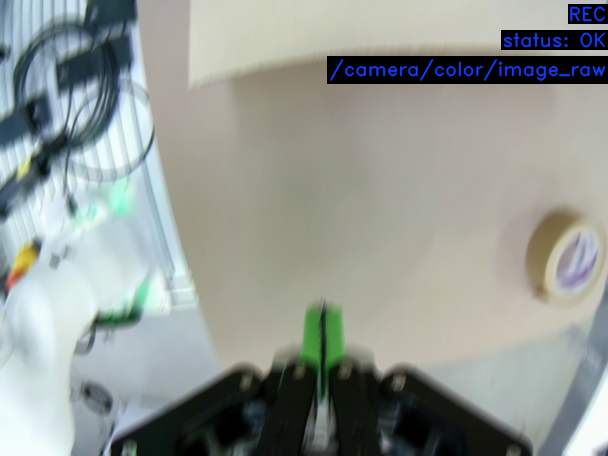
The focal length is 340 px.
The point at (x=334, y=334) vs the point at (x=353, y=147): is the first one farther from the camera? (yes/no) No.
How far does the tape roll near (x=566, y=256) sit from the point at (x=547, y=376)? 194.4 cm.
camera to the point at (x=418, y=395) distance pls 9.0 cm.
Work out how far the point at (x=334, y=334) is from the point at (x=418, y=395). 4.1 cm.
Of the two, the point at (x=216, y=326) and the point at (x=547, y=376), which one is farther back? The point at (x=547, y=376).
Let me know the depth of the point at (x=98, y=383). 157.6 cm.
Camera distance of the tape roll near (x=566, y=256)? 33.5 cm.
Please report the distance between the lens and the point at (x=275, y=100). 32.4 cm.
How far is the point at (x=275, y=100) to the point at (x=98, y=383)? 195.4 cm.
